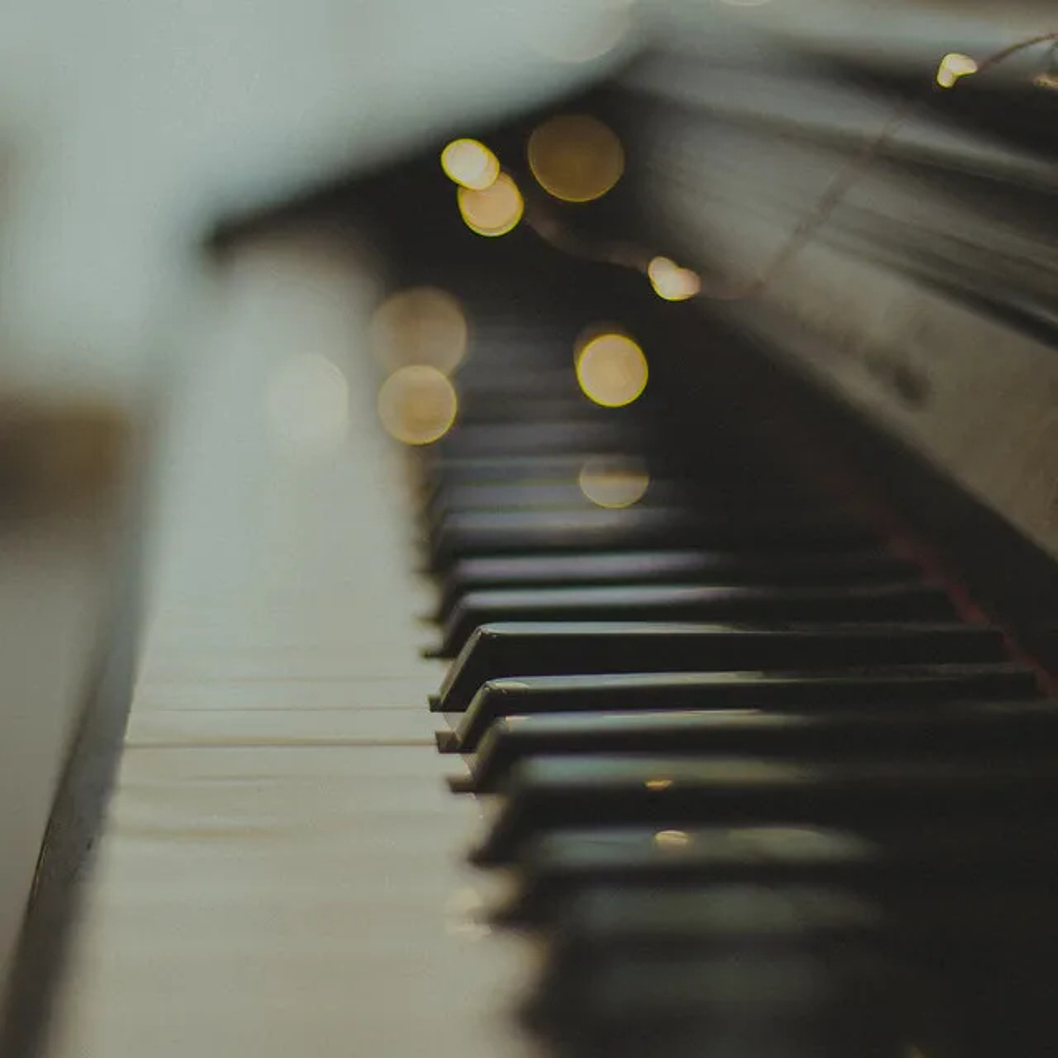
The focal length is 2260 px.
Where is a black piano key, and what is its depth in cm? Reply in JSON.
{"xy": [738, 691], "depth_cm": 35.9}
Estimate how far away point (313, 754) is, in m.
0.35
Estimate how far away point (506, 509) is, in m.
0.44
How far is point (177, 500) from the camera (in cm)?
45.6
